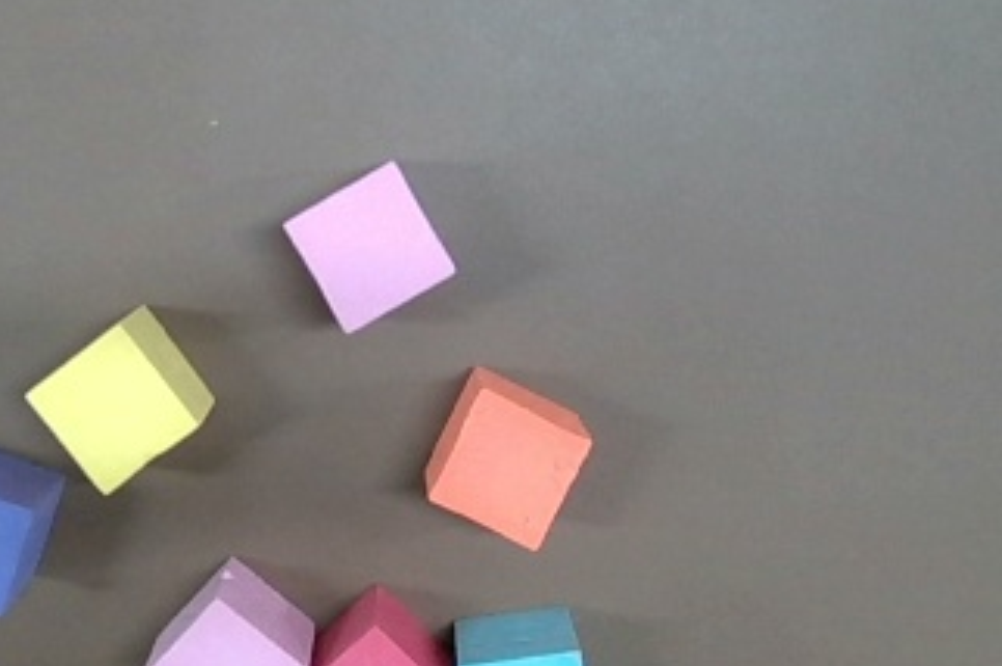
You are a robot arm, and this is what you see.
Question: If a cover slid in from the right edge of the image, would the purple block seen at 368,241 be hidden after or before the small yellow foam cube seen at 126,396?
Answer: before

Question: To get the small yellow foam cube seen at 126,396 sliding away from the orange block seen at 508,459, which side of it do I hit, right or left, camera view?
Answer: right

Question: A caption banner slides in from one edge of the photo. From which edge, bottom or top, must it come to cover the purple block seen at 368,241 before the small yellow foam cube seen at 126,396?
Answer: top

